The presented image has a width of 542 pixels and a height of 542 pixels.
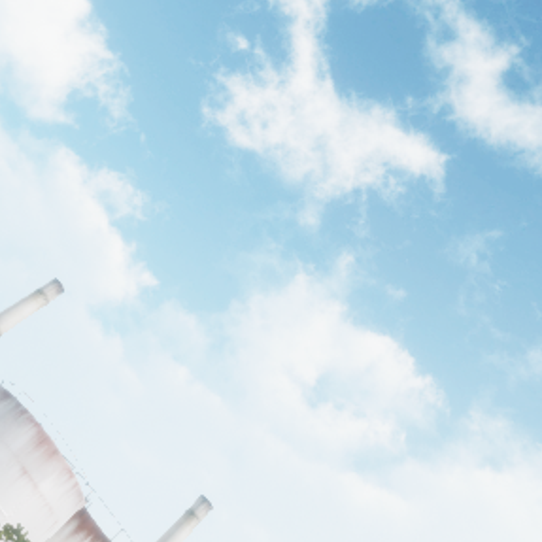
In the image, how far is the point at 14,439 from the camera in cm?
4816

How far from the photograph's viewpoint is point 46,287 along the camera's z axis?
173 ft

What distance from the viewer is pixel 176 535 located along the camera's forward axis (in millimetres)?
54992

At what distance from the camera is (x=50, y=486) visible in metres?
48.9

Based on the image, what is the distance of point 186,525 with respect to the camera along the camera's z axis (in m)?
55.6
